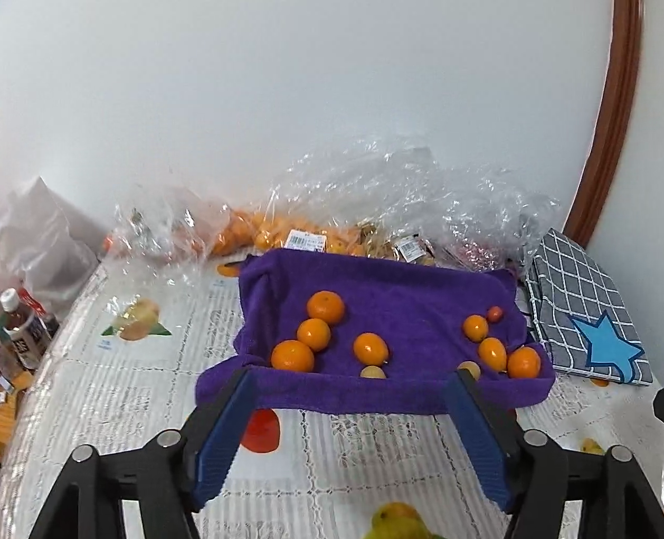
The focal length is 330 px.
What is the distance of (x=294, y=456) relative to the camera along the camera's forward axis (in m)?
0.231

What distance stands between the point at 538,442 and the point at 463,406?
29 mm

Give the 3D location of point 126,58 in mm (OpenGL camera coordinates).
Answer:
(-353, 362, -380)

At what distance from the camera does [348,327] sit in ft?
1.204

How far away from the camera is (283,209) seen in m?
0.495

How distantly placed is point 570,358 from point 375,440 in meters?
0.286

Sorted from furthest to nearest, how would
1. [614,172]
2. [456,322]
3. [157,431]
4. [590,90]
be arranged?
[614,172], [590,90], [456,322], [157,431]

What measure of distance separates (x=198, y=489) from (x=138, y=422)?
0.773ft

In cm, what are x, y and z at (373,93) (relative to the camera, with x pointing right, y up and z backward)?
(6.4, 29.4, -48.1)

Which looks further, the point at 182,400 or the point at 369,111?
the point at 369,111

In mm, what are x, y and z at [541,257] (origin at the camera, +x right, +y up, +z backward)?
(349, 25, -461)

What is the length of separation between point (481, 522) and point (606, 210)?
741 mm

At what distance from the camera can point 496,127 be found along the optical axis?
52.6 cm

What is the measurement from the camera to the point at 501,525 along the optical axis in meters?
0.177

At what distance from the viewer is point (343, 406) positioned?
0.269 meters

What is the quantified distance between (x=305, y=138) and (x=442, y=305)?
13.43 inches

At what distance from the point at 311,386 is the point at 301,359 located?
3.0cm

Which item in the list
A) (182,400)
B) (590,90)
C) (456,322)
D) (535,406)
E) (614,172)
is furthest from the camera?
(614,172)

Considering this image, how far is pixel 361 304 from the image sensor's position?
40.7cm

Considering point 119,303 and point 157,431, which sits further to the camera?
point 119,303

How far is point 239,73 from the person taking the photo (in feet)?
1.433

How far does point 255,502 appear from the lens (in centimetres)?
19.2

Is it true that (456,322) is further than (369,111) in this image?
No
